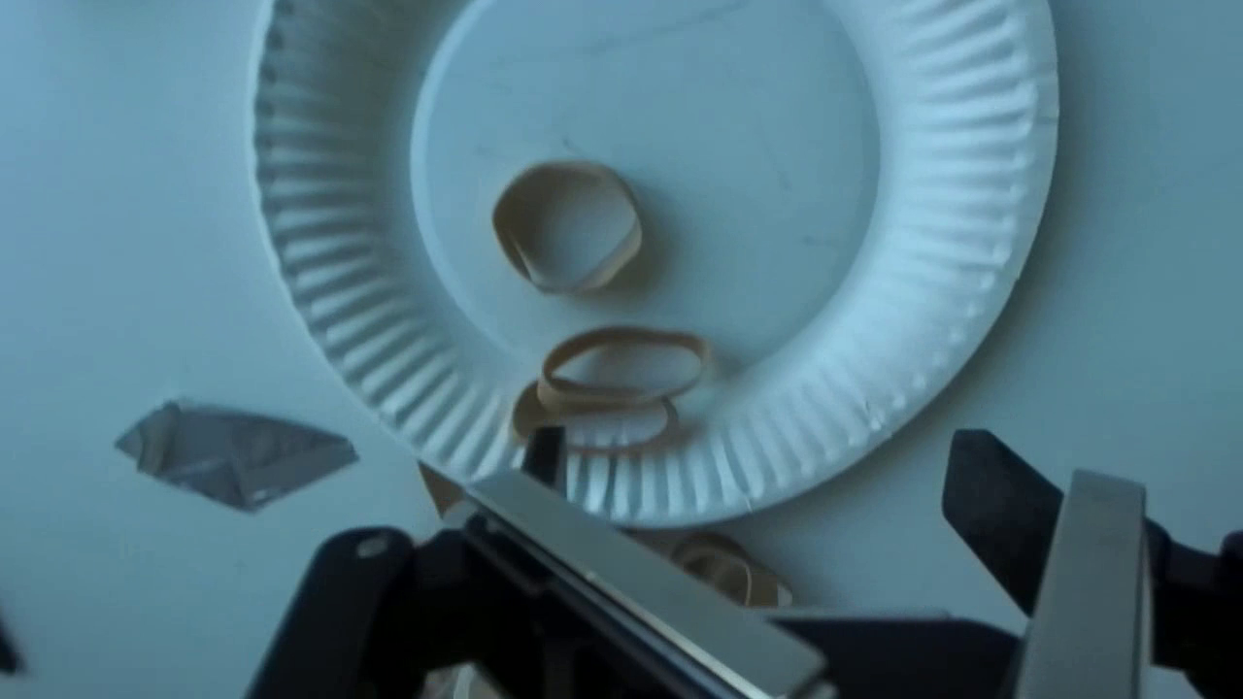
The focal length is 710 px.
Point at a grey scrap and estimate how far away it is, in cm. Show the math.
Pixel: (239, 454)
Edges: (119, 437), (325, 477)
Apparent size = √((325 − 119)² + (477 − 437)²) = 210 px
Physical size ≈ 6.7 cm
Distance from the camera = focal length × physical size / apparent size = 710 × 6.7 / 210 = 22.7 cm
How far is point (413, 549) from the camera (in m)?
0.105
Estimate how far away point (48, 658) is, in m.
0.264
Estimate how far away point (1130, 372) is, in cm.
24.1
